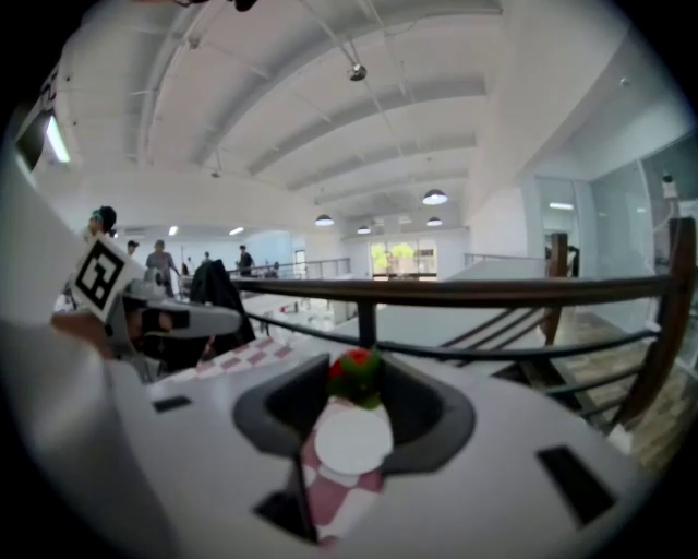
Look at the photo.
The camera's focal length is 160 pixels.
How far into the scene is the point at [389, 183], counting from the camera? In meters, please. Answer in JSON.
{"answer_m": 5.040}
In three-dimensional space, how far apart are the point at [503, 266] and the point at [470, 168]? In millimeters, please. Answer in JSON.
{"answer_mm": 4083}
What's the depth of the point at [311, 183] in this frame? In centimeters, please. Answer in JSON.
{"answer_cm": 479.8}
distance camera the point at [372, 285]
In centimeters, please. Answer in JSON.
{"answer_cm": 52.8}
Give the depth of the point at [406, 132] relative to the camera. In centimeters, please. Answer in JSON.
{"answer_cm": 283.5}
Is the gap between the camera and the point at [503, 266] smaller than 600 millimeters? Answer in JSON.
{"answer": false}
